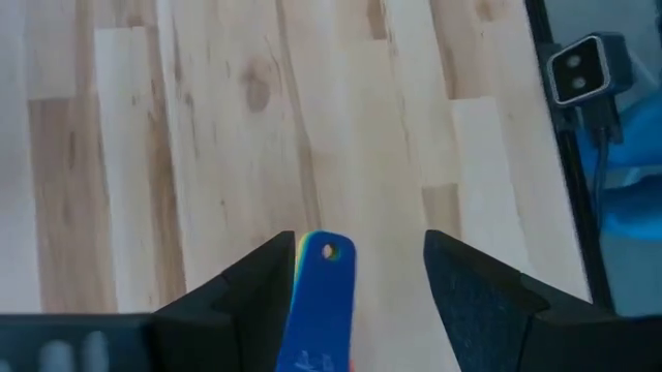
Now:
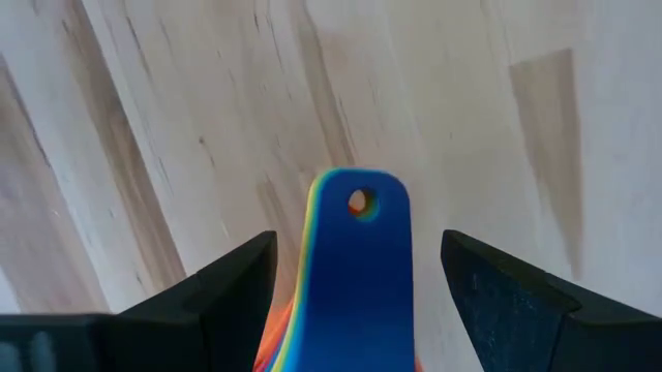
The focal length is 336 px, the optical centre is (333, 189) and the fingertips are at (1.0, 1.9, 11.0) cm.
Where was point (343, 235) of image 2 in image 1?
[318, 271]
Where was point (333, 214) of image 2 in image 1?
[313, 257]
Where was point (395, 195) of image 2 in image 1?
[348, 250]
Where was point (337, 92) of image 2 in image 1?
[318, 185]
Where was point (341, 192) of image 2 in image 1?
[318, 244]
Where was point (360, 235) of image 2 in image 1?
[327, 272]
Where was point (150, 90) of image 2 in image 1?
[195, 165]
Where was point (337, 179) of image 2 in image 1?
[317, 236]
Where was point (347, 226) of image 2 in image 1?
[320, 266]
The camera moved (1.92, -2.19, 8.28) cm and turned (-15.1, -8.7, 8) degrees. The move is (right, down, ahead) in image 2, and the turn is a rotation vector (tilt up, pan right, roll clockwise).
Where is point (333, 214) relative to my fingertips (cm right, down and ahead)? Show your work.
Match in image 1: (313, 257)
Lens distortion: small
Corrected for the turn = (313, 257) rotated by (15.1, 8.7, -8) degrees = (368, 166)
Shift in y = 166 − 214 = -48 px
Pixels from centre = 166 − 189 = -23 px
Depth = (focal length × move down − pixels from centre × move ahead) / shift = (336 × (-2.19) − (-23) × 8.28) / (-48) = (-735.84 − (-190.44)) / (-48) = -545.4 / (-48) = 11.4 cm
Right of the camera = (x − centre x) × depth / focal length = (333 − 333) × 11.4 / 336 = 0.0 cm
Down from the camera = (y − centre y) × depth / focal length = (214 − 189) × 11.4 / 336 = 0.8 cm
From the fingertips = (right, down, depth) − fingertips = (0.0, 0.8, 11.4) − (1.0, 1.9, 11.0) = (-1.0, -1.1, 0.4) cm
Is that point where the fingertips would close? maybe
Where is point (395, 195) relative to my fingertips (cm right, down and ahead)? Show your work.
Match in image 1: (348, 250)
Lens distortion: small
Corrected for the turn = (348, 250) rotated by (15.1, 8.7, -8) degrees = (402, 155)
Shift in y = 155 − 195 = -40 px
Pixels from centre = 155 − 189 = -34 px
Depth = (focal length × move down − pixels from centre × move ahead) / shift = (336 × (-2.19) − (-34) × 8.28) / (-40) = (-735.84 − (-281.52)) / (-40) = -454.32 / (-40) = 11.4 cm
Right of the camera = (x − centre x) × depth / focal length = (395 − 333) × 11.4 / 336 = 2.1 cm
Down from the camera = (y − centre y) × depth / focal length = (195 − 189) × 11.4 / 336 = 0.2 cm
From the fingertips = (right, down, depth) − fingertips = (2.1, 0.2, 11.4) − (1.0, 1.9, 11.0) = (1.1, -1.7, 0.4) cm
Is that point where the fingertips would close? maybe
